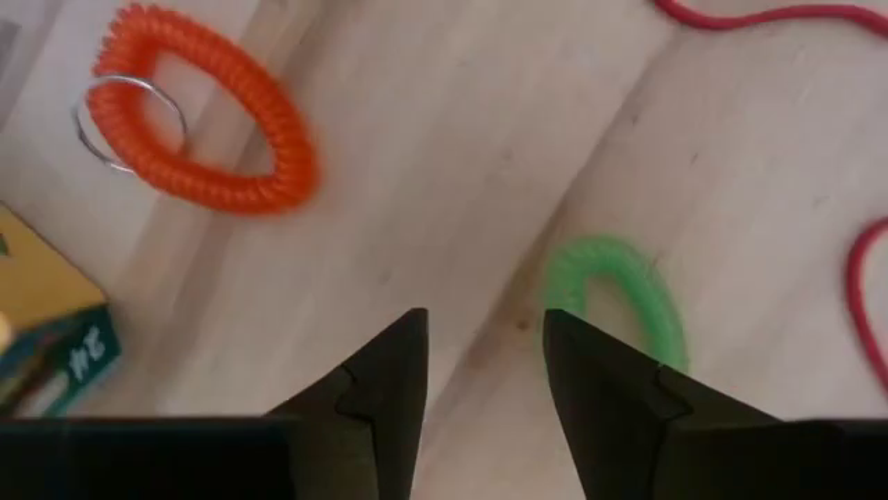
Is the yellow Crayola box at 60,346 left or right of the gripper, and by how much?
left: 110 millimetres
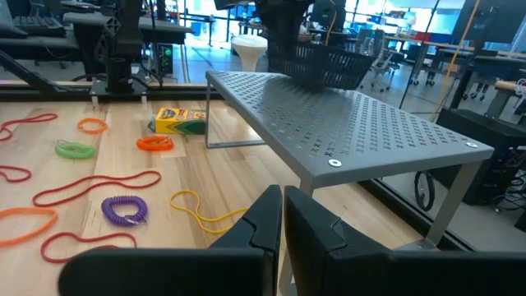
Is the yellow Crayola box at 177,120 left or right of the gripper, and by how much?
left: 172 millimetres
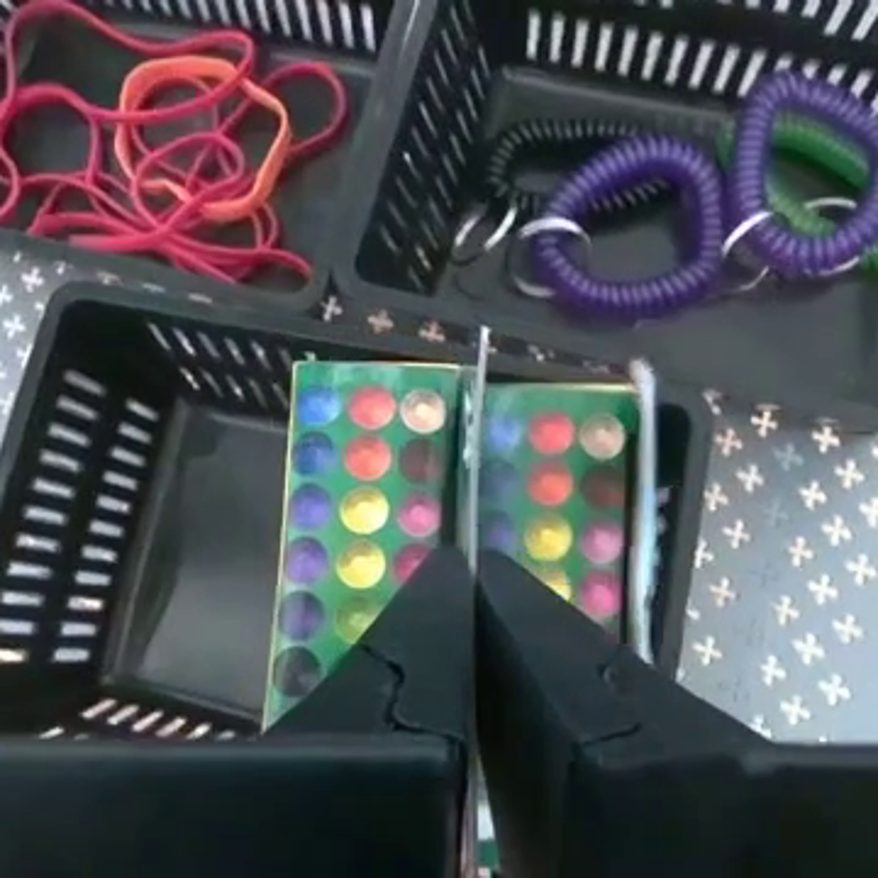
Is the green coil at 808,142 left or right of the gripper, and by how much?
right: 100 millimetres
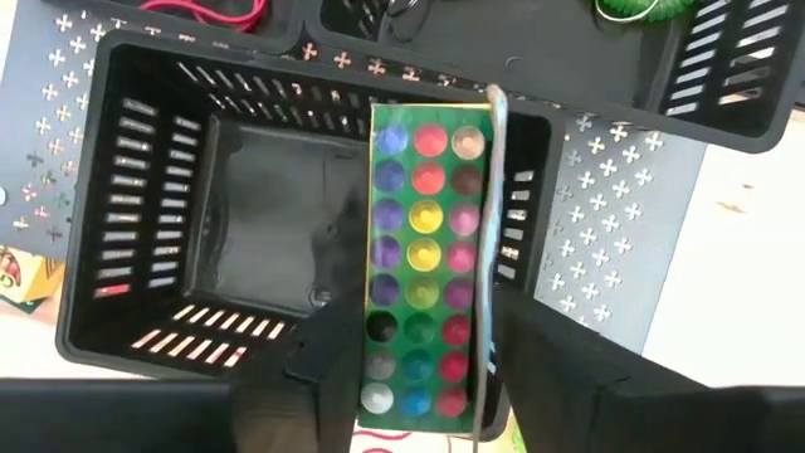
Is the small yellow box at 32,274 left or right of the gripper, and by how much?
left: 291 millimetres
